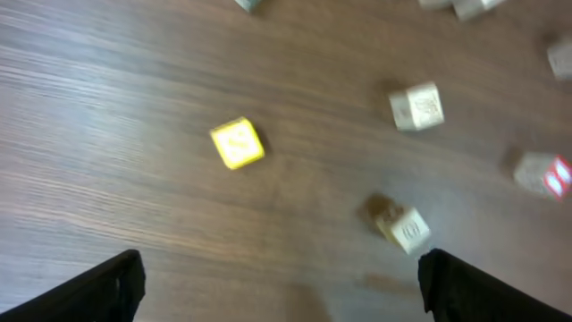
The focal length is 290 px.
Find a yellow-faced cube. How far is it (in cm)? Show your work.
Location: (235, 138)
Opposite edges: (228, 123), (247, 164)
Apparent span = sqrt((247 - 228)^2 + (164 - 123)^2) = 45 px
True span ≈ 3.4 cm
Distance from the camera = focal length * true span / apparent span = 290 * 3.4 / 45 = 21.9 cm
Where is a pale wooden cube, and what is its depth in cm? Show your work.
Location: (416, 103)
Opposite edges: (412, 88), (422, 128)
Apparent span = sqrt((422 - 412)^2 + (128 - 88)^2) = 41 px
True span ≈ 3.6 cm
Distance from the camera = focal length * true span / apparent span = 290 * 3.6 / 41 = 25.5 cm
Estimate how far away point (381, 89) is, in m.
0.271
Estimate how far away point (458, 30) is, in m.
0.281
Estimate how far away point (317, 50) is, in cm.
25.7
